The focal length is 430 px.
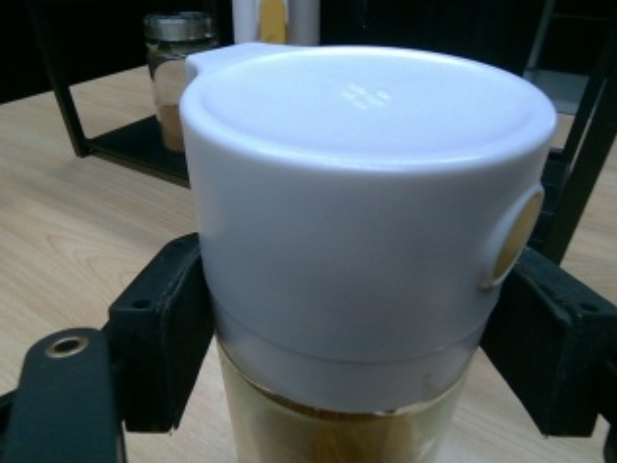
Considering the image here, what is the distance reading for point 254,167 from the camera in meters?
0.049

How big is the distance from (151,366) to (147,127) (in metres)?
0.375

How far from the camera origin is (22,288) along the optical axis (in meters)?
0.229

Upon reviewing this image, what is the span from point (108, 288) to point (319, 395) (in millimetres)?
196

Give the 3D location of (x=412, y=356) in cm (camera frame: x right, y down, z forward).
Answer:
(1.5, 1.8, 6.2)

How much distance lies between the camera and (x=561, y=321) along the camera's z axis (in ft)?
0.213

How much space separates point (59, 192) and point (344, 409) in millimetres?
321

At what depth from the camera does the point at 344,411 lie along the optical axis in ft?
0.222

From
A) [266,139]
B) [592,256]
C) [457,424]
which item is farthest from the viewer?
[592,256]

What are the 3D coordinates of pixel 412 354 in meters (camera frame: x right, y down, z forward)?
(0.015, 0.018, 0.062)

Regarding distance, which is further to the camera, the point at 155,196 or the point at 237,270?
the point at 155,196

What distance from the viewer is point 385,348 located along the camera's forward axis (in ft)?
0.197

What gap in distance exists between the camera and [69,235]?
0.270 meters

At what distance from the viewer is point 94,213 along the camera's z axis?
29.1 centimetres

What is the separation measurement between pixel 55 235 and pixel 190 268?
0.783 feet

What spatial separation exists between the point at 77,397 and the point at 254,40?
24.3 centimetres

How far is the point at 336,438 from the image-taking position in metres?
0.071

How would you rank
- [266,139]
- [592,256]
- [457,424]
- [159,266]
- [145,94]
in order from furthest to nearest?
[145,94]
[592,256]
[457,424]
[159,266]
[266,139]

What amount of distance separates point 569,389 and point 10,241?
0.303 metres

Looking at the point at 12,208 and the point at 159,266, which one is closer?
the point at 159,266

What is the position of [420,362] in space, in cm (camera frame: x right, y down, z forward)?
(1.7, 2.0, 6.4)

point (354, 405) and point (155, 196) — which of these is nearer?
point (354, 405)

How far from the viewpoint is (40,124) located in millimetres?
440
